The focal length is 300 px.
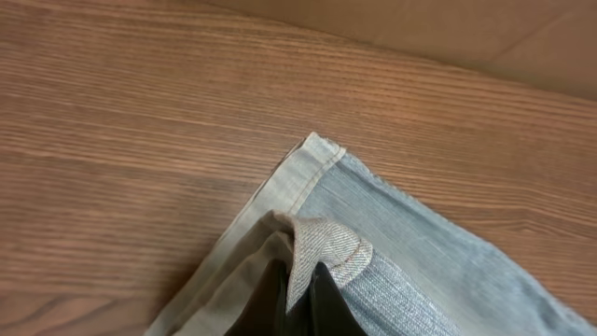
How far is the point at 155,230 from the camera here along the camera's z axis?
216 mm

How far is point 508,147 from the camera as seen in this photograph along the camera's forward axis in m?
0.323

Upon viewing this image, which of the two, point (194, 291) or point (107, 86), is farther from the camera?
point (107, 86)

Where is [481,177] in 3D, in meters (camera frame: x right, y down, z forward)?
(0.182, 0.009, 0.302)

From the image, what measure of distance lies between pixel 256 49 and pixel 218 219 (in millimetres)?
160

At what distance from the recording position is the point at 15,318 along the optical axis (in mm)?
183

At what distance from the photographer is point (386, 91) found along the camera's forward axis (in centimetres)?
30.4

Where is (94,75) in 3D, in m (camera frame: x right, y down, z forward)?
(-0.162, -0.074, 0.237)

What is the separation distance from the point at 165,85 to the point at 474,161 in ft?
0.983

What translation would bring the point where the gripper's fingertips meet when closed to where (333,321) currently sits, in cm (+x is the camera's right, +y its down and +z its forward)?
(0.8, -0.4, -3.6)

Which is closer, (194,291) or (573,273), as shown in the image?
(194,291)

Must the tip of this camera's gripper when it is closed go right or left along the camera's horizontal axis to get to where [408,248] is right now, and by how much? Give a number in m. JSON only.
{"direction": "right", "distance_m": 0.090}

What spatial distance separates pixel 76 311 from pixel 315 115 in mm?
227

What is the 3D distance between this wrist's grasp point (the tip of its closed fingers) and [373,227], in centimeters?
16.3

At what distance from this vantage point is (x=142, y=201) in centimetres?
22.0

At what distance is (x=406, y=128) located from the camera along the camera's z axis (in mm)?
296

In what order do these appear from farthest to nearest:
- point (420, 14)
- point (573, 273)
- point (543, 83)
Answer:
point (543, 83) → point (573, 273) → point (420, 14)

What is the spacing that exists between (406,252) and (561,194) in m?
0.210

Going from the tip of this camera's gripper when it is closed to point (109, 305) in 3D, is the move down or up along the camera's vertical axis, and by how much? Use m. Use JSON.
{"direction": "down", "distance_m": 0.056}

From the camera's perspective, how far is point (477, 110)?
327mm

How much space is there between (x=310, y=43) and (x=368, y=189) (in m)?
0.155

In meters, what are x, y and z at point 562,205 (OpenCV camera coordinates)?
(0.278, 0.039, 0.317)

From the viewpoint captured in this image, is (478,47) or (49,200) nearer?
(49,200)

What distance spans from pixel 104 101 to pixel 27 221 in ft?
0.322

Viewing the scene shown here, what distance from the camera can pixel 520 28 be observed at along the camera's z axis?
11.10 inches

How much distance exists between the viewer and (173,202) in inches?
8.85

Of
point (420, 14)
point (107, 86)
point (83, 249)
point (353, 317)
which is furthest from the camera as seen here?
point (420, 14)
